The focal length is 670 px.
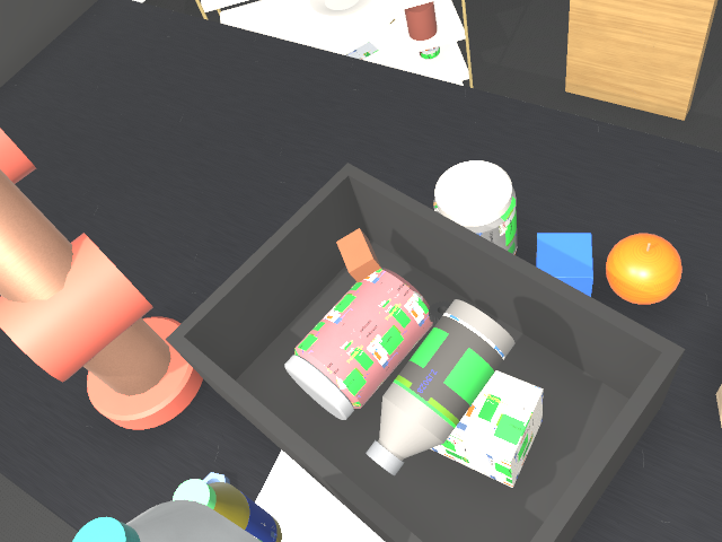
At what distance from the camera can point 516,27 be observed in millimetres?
2361

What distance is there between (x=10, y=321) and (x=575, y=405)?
516mm

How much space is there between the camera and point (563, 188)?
793 millimetres

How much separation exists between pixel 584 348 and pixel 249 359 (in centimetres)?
35.3

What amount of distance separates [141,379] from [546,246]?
1.440 ft

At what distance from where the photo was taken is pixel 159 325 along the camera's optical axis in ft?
2.504

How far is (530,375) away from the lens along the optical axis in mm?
671

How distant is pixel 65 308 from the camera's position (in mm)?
593

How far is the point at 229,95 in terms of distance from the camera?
101.5 centimetres

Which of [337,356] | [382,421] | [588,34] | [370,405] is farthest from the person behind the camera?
[588,34]

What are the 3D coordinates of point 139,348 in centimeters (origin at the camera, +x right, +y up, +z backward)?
(-21.9, -7.7, -67.8)

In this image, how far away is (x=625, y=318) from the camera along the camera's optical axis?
557 mm

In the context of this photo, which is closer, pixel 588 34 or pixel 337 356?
pixel 337 356

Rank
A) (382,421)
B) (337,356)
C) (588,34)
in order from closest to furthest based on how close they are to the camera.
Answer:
(382,421) < (337,356) < (588,34)

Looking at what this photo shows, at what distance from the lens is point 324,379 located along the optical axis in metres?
0.627

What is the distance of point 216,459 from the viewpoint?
0.698m

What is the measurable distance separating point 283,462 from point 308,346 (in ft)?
0.420

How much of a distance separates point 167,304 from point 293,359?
24.5cm

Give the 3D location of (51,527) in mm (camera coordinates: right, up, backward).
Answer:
(-762, -633, -1697)

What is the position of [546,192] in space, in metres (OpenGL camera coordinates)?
(0.222, 0.094, -0.795)

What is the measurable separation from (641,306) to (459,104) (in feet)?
1.232

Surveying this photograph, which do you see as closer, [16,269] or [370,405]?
[16,269]
